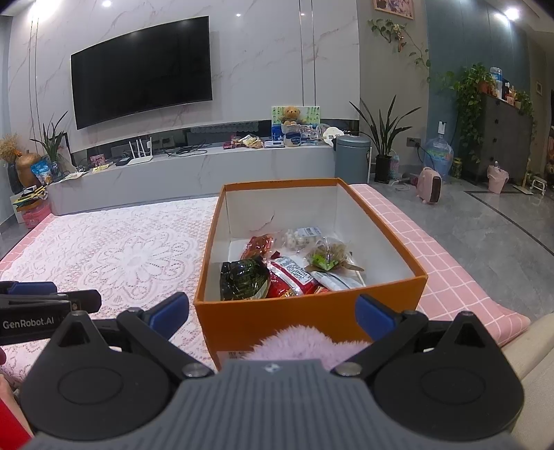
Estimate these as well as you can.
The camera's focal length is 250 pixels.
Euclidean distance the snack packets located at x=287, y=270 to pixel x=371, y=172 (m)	1.93
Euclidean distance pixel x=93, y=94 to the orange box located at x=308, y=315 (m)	2.27
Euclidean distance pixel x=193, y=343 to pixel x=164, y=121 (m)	1.98
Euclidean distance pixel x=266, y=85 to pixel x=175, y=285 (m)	1.84
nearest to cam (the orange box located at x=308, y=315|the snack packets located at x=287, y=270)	orange box
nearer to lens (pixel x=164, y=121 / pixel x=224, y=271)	pixel x=224, y=271
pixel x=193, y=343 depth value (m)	0.29
